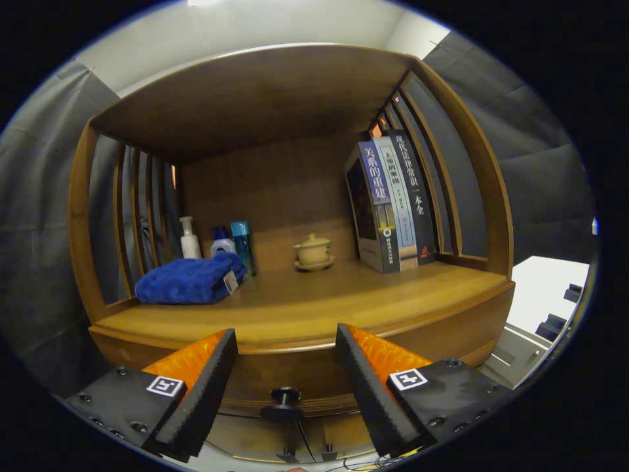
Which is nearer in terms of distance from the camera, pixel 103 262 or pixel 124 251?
pixel 124 251

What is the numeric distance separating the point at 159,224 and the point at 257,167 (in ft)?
0.976

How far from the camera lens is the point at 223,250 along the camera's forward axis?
462 millimetres

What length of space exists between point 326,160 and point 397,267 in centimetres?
36.1

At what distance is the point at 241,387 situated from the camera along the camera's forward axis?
13.7 centimetres

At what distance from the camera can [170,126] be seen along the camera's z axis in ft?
0.991

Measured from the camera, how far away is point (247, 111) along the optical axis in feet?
1.116

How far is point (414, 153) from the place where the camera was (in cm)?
32.4

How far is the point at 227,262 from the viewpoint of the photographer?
0.358m

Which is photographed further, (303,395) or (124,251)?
(124,251)

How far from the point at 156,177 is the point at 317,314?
0.488 metres

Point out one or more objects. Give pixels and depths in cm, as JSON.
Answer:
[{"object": "brown wooden drawer", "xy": [312, 383], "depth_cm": 14.1}, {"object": "folded blue towel", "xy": [190, 280], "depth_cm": 27.1}, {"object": "saucer", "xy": [314, 267], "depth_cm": 44.4}]

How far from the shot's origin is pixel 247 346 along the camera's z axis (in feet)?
0.489

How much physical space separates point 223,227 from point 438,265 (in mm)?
458

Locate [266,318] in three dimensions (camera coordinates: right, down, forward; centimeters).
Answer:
(-5.0, 10.3, 21.4)

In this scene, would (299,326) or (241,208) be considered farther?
(241,208)

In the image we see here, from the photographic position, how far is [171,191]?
0.460 m

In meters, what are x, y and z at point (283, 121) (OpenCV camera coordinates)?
(-0.059, -0.294, 0.412)
